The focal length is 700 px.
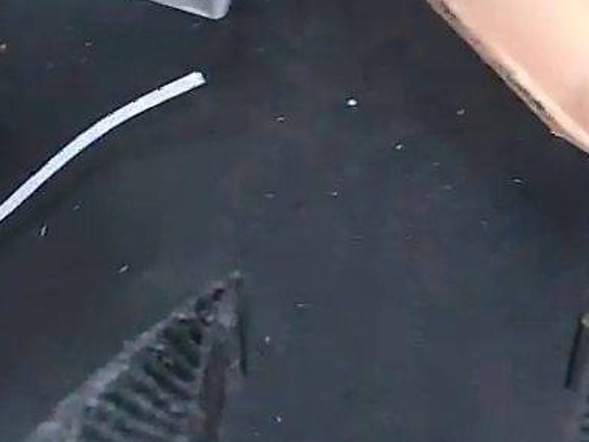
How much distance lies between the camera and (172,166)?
224 millimetres

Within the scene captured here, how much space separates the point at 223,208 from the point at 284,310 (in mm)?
41

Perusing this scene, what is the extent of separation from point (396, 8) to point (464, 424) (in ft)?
0.476

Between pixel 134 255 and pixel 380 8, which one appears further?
pixel 134 255

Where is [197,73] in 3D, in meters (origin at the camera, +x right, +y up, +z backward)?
(-0.029, 0.045, -0.214)

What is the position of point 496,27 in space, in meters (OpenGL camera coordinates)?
(0.059, 0.057, -0.203)

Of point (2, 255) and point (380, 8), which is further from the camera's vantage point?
point (2, 255)

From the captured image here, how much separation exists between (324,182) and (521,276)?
7.3 cm

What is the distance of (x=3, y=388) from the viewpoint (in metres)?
0.253

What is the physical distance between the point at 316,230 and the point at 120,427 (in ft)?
0.454

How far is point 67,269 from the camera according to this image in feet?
0.778

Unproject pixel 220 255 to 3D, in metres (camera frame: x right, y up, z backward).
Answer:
(-0.024, -0.011, -0.233)

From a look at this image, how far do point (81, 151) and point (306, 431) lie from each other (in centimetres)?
12.4

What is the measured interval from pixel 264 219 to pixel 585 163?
4.08 inches

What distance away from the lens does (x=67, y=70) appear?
21.6 cm

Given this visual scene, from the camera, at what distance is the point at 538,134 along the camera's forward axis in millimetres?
218

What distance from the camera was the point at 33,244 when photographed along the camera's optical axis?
235mm

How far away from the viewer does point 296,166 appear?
0.223 meters

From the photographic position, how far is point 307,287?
9.28 inches

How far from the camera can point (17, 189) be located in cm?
22.8
